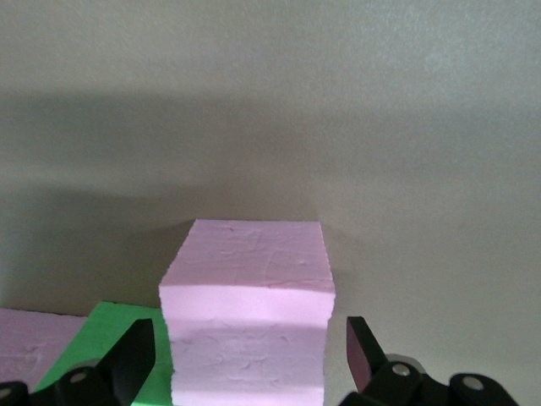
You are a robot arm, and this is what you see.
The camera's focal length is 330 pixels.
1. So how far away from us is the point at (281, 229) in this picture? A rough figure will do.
approximately 6in
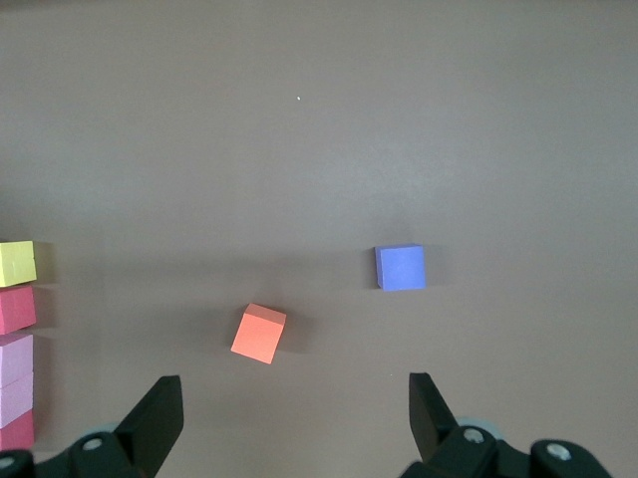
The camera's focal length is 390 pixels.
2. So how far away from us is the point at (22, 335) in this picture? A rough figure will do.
approximately 24in
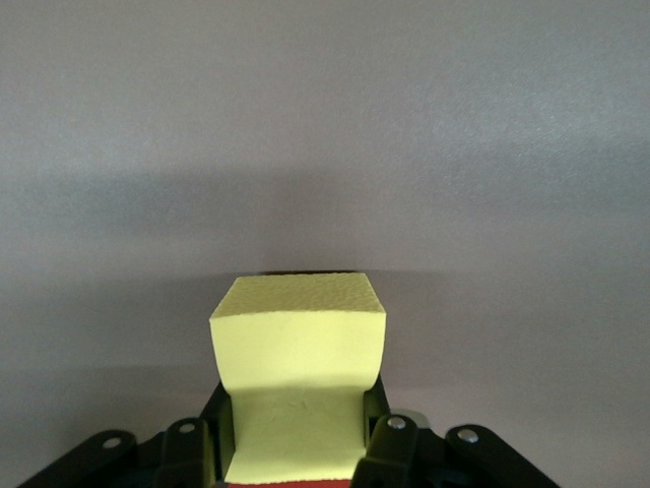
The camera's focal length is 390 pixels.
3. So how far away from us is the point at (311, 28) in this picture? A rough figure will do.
approximately 7in
